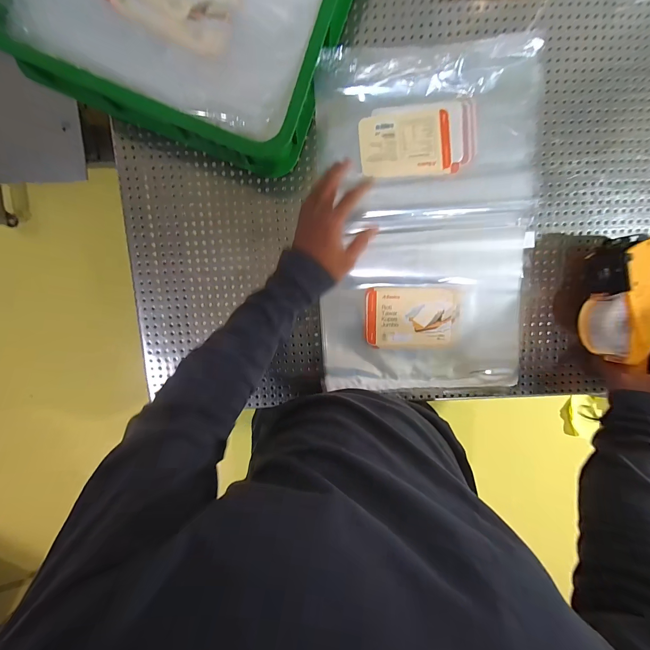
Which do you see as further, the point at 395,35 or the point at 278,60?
the point at 395,35

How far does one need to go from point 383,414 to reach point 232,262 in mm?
321

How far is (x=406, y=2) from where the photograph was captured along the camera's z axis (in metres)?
0.414

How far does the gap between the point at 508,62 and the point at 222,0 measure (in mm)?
369

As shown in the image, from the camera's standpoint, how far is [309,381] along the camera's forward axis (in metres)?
0.500

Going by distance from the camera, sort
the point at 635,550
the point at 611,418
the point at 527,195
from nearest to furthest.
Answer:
the point at 635,550
the point at 611,418
the point at 527,195

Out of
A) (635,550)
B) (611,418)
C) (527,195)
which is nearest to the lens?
(635,550)

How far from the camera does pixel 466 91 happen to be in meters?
0.421

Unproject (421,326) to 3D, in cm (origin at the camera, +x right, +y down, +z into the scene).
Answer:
(15.1, 0.3, 47.1)

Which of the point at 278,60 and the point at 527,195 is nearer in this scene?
the point at 278,60

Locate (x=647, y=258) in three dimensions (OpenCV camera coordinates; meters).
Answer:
(0.426, -0.088, 0.397)

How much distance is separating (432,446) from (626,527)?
22.9cm

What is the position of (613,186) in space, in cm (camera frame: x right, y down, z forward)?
(43.8, -21.1, 45.6)

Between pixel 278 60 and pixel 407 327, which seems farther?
pixel 407 327

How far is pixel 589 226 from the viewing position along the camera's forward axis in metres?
0.461

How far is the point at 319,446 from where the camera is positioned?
0.343 meters

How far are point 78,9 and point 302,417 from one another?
542 mm

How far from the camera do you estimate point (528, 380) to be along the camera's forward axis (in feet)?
1.625

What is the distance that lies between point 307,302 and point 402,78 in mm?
346

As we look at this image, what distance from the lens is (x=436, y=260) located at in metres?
0.449

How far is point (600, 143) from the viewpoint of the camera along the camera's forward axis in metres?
0.447

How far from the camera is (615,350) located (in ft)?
1.352

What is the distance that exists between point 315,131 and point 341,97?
0.179 feet
